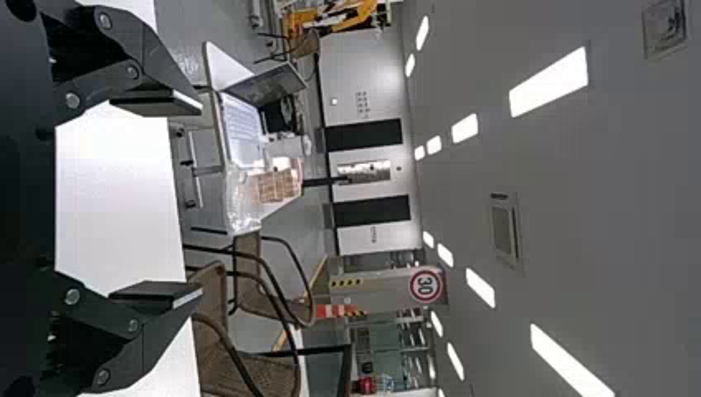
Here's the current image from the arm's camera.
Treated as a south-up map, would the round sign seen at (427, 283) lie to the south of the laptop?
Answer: no
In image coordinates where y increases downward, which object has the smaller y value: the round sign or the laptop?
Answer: the laptop
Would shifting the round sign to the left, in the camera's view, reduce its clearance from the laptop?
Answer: yes
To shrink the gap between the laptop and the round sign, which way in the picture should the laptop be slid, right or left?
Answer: right
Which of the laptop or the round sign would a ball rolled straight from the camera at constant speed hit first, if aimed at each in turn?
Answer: the laptop
